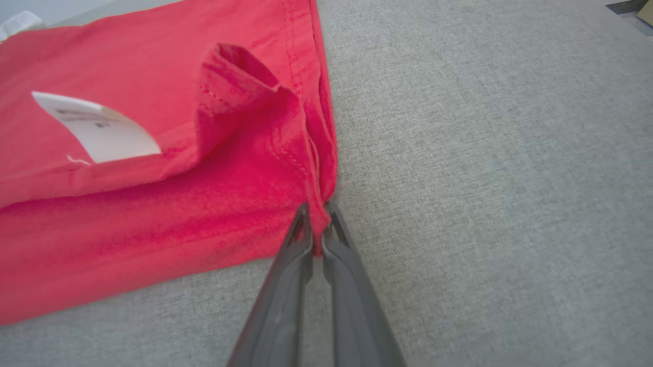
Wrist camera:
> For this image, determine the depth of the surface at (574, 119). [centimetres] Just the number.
11
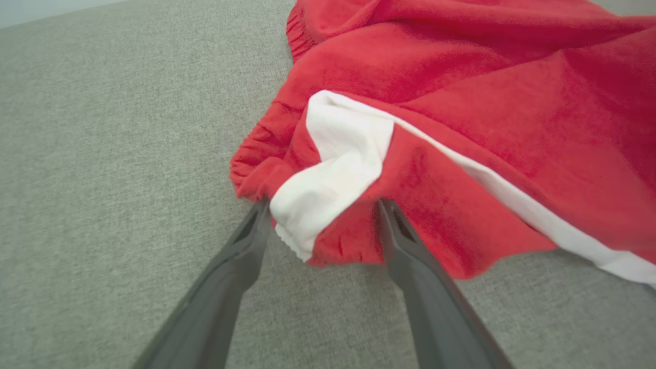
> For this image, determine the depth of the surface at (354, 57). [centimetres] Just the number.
11
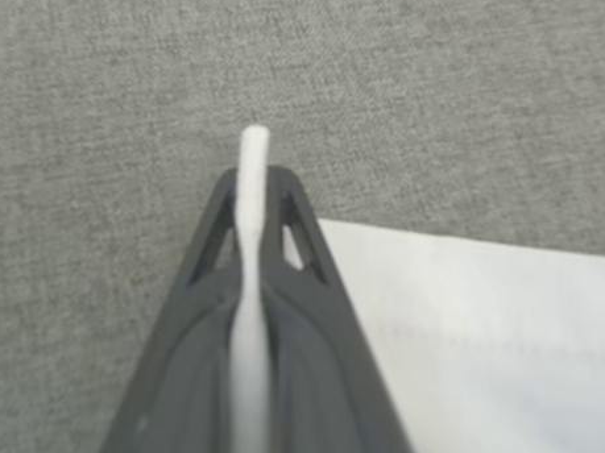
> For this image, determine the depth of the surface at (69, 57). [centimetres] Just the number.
10
